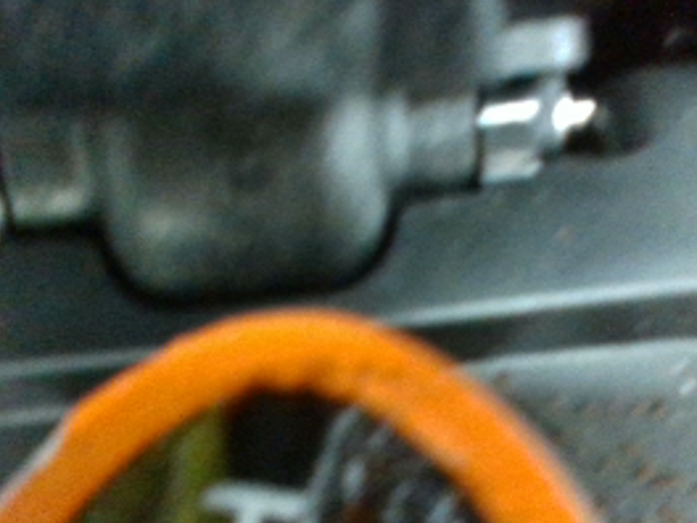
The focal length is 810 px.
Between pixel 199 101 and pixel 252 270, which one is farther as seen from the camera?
pixel 252 270

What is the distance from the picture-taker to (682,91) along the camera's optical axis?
67mm

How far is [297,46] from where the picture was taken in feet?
0.117

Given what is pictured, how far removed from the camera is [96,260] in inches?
2.56

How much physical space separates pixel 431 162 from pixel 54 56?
0.116 feet

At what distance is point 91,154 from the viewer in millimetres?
63

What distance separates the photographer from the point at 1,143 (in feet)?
0.212

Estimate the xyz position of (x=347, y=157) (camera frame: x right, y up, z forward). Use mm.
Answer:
(0, 8, 61)

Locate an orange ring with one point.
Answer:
(283, 373)

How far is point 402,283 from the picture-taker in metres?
0.063

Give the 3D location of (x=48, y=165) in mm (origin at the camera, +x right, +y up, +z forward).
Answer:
(-23, 8, 65)

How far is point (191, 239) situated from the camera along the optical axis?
6.1 centimetres

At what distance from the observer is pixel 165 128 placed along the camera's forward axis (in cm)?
5.9

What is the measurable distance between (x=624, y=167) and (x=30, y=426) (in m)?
0.054

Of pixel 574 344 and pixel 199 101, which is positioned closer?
pixel 199 101
